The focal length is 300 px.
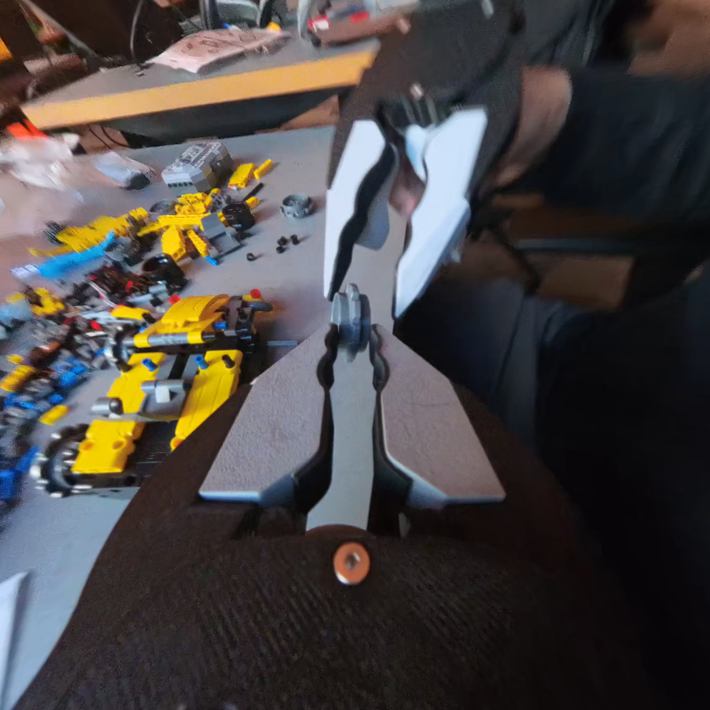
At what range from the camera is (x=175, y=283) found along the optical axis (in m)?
0.289

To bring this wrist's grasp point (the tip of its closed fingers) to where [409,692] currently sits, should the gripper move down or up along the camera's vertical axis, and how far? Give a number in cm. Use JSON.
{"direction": "down", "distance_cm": 5.8}

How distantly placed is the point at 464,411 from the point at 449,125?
0.143 m

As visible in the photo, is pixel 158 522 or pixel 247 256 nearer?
pixel 158 522

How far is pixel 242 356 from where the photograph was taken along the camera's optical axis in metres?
0.192

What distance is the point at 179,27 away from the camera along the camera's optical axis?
76.1 cm

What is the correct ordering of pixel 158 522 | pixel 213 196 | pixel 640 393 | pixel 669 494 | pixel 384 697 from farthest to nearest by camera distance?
1. pixel 213 196
2. pixel 640 393
3. pixel 669 494
4. pixel 158 522
5. pixel 384 697

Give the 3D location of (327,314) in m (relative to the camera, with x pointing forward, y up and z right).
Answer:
(0.244, 0.033, -0.023)

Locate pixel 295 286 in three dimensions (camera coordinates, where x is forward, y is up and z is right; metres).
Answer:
(0.270, 0.062, -0.054)

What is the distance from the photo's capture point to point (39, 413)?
219mm

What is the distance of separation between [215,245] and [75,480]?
0.251 meters

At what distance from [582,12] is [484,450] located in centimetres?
97.5

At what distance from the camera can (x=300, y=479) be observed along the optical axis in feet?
0.222

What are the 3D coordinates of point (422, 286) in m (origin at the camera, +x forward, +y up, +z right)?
(0.153, 0.035, 0.035)

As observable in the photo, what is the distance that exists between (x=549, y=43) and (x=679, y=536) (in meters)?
0.917

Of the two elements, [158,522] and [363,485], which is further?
[363,485]

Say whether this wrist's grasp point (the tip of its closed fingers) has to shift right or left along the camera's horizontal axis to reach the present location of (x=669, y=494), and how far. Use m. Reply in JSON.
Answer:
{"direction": "right", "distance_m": 0.150}

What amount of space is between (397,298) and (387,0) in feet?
2.676

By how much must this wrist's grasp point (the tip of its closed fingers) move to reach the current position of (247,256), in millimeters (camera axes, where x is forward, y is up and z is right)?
(148, 85, -108)

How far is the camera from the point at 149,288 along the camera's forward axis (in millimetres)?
287

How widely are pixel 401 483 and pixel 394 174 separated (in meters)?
0.178

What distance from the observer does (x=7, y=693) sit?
0.130 metres

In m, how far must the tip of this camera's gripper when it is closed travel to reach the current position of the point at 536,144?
0.182

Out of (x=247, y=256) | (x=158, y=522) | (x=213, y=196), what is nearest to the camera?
(x=158, y=522)

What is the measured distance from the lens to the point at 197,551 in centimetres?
5.4

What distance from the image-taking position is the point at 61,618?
145 millimetres

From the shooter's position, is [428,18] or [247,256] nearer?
[428,18]
